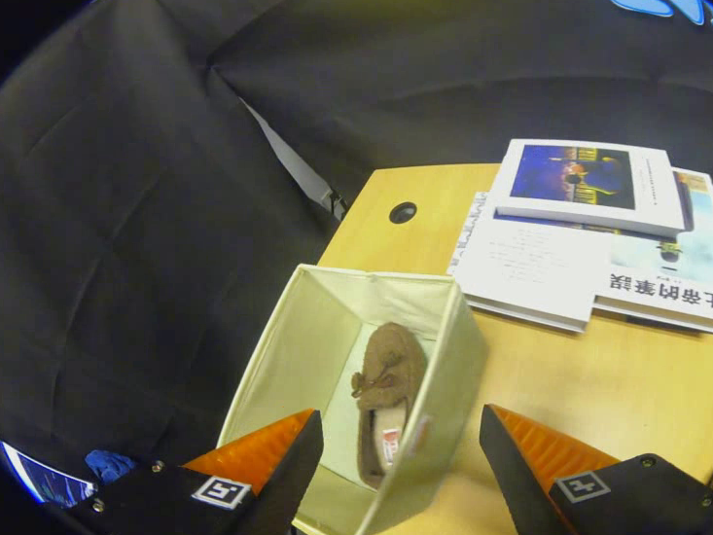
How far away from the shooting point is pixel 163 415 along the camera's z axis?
0.747 meters

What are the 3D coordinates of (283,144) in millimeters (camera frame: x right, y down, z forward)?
(-238, -438, 914)

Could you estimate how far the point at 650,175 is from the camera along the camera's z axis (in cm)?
25.4

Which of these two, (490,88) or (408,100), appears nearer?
(490,88)

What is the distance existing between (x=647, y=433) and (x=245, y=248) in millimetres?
981

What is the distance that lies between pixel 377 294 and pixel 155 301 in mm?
704

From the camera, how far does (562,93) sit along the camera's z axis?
375mm

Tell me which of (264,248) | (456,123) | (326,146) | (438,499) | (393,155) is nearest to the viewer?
(438,499)

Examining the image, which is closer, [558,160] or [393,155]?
[558,160]

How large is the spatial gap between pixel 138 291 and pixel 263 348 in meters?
0.625

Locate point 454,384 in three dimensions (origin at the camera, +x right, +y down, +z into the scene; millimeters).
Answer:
(85, 120, 257)

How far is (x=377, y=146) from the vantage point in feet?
2.352

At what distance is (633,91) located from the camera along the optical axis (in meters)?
0.278

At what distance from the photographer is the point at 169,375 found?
2.524 ft

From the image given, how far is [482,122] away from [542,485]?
24.96 inches

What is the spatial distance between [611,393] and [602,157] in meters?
0.349

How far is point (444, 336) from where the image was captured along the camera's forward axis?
22.4 centimetres

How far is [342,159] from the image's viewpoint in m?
0.834

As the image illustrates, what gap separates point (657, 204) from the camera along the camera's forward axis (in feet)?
0.766

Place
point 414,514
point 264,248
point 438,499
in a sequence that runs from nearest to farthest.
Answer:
1. point 414,514
2. point 438,499
3. point 264,248

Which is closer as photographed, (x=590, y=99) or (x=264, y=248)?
(x=590, y=99)

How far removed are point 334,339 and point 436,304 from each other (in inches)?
6.99

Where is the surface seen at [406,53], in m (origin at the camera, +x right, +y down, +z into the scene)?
(0.070, -0.461, 0.461)
